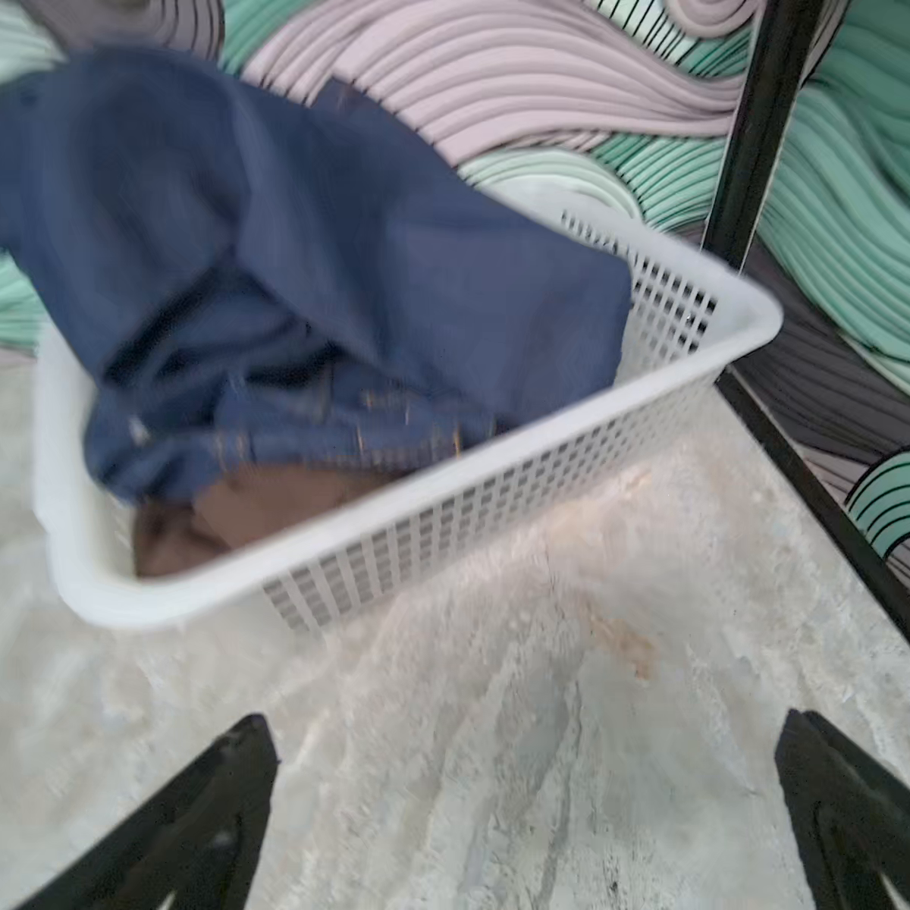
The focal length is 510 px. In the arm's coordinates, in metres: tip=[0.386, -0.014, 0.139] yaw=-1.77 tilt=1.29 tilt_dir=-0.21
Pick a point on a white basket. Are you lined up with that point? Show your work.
White basket: at (700, 317)
Where the gripper would land if lowered vertically: (494, 891)
Error right in the picture ≈ 0.115 m
Error up in the picture ≈ 0.254 m
Picture right, in the arm's axes = (cos(yaw), sin(yaw)) = (cos(-1.77), sin(-1.77)) = (-0.198, -0.980)
Picture up, in the arm's axes = (-sin(yaw), cos(yaw)) = (0.980, -0.198)
Move = error right × picture right + error up × picture up = 0.115 × (-0.198, -0.980) + 0.254 × (0.980, -0.198) = (0.226, -0.163) m
Goal = tip + move = (0.386, -0.014) + (0.226, -0.163) = (0.612, -0.177) m
Length of the move = √(0.226² + (-0.163)²) = 0.279 m
Lined up (within 0.02 m)? 0.279 ≥ 0.02, so no
